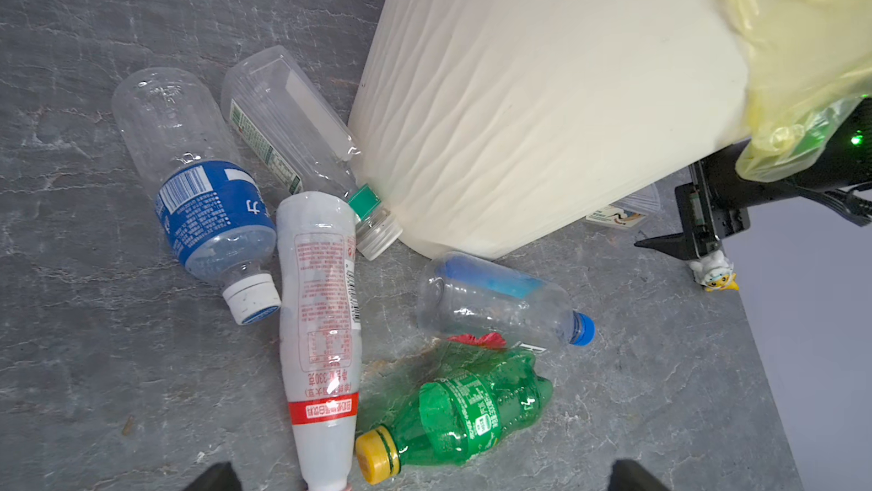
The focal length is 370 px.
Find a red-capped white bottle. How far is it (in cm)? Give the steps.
Position in the image: (316, 218)
Endpoints: (281, 362), (360, 360)
Size in the image = √((360 − 281)² + (362 − 360)²) = 79 px
Physical size ≈ 5.1 cm
Distance from the camera = focal length × physical size / size in the image = 370 × 5.1 / 79 = 23.9 cm
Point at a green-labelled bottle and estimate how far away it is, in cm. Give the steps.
Position in the image: (488, 399)
Endpoints: (361, 469), (533, 369)
Size in the image = √((533 − 361)² + (469 − 369)²) = 199 px
Physical size ≈ 15.1 cm
Distance from the camera = focal length × physical size / size in the image = 370 × 15.1 / 199 = 28.1 cm
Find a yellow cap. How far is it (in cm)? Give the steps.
Position in the image: (374, 446)
Endpoints: (358, 463), (396, 448)
Size in the image = √((396 − 358)² + (463 − 448)²) = 41 px
Physical size ≈ 2.7 cm
Distance from the camera = focal length × physical size / size in the image = 370 × 2.7 / 41 = 24.4 cm
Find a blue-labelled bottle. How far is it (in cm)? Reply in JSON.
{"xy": [213, 215], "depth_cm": 22.3}
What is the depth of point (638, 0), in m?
0.139
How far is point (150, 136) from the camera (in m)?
0.229
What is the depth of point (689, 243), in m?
0.372
